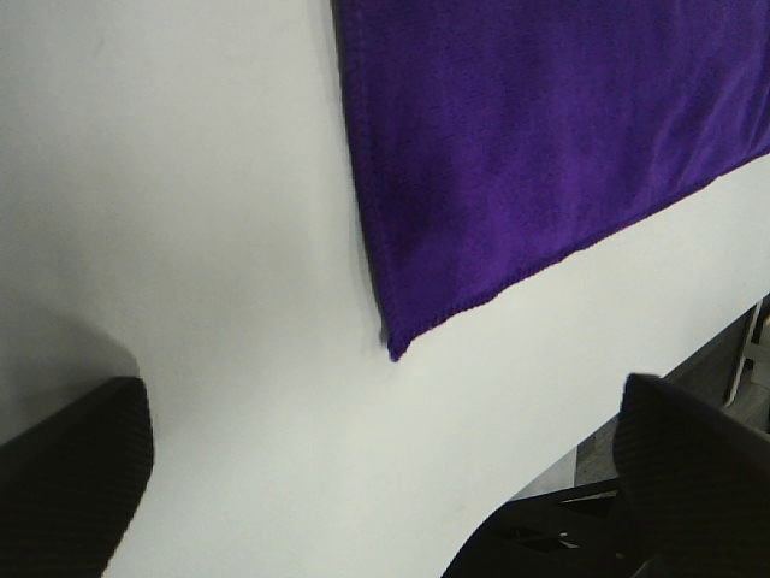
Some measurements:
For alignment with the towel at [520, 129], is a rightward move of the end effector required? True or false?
true
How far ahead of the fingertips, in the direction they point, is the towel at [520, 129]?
about 0.078 m
